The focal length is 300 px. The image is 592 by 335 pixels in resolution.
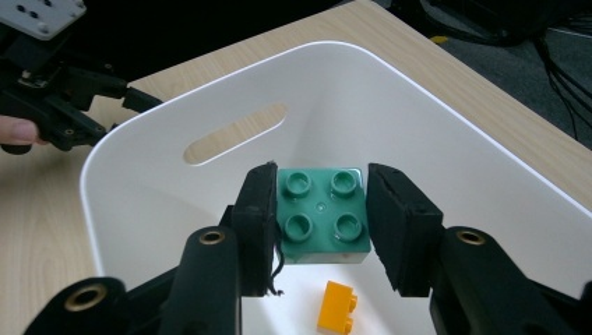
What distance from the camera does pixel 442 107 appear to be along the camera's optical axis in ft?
0.54

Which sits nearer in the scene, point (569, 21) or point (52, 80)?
point (52, 80)

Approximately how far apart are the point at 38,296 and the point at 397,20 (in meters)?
0.56

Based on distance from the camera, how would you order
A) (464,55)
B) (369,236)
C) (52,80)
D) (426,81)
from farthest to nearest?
(464,55)
(426,81)
(52,80)
(369,236)

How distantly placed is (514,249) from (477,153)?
6.0cm

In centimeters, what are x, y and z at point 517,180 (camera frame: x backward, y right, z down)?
(-14.8, 10.9, 0.7)

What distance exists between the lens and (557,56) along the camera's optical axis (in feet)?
4.44

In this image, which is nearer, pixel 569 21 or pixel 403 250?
pixel 403 250

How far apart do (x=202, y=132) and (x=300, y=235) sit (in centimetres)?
13.0

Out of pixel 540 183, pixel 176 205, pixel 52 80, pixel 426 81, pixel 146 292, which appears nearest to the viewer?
pixel 146 292

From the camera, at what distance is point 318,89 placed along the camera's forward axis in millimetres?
227

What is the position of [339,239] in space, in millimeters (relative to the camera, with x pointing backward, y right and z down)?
(-93, 14, 22)

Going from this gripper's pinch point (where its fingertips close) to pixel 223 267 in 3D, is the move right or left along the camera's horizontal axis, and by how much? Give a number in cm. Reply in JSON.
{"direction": "left", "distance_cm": 2.3}

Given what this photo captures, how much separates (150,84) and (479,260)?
0.44 meters

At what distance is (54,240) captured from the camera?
28.7 centimetres

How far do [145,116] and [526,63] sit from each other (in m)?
1.66

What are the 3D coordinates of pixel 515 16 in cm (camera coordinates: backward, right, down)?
(-131.5, 96.3, -66.1)

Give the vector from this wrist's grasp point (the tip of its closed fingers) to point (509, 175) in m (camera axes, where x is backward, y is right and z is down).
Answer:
(-0.038, 0.098, -0.003)

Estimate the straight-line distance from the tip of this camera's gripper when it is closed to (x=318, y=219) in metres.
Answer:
0.02

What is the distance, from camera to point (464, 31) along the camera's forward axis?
141.1 cm

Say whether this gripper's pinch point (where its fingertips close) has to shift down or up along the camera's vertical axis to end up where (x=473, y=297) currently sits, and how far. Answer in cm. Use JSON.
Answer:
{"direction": "down", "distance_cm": 1.7}

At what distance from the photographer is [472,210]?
0.18 meters

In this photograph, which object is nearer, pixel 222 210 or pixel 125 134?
pixel 125 134

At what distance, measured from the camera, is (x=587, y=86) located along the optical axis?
1.24 metres

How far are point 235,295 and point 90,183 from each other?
0.13 m

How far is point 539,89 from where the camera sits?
1.24 m

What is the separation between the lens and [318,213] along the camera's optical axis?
0.10 meters
